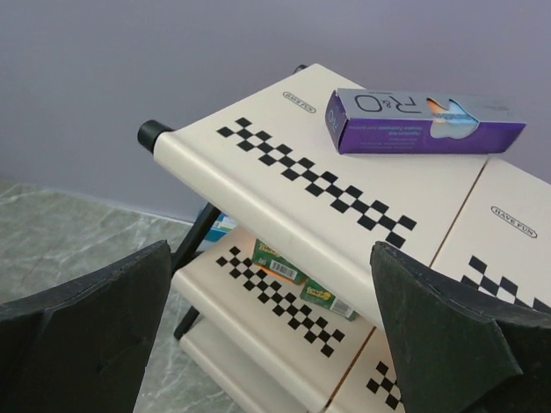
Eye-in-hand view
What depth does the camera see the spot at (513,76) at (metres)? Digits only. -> 0.446
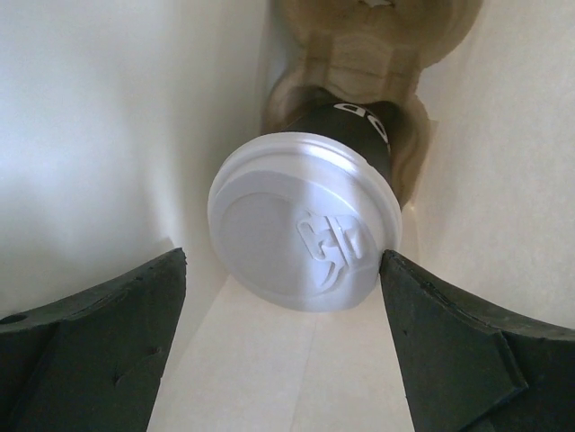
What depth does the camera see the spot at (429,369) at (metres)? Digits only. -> 0.094
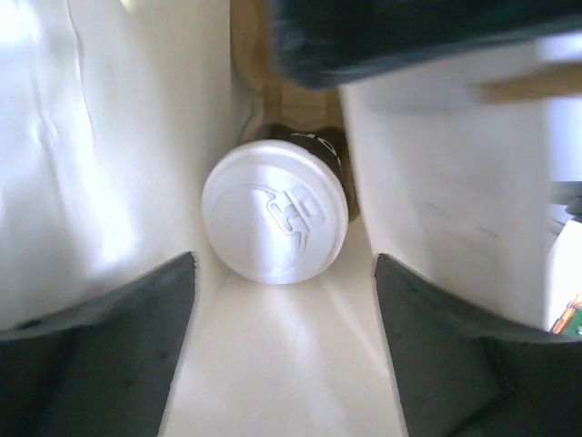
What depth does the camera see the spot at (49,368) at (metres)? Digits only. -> 0.061
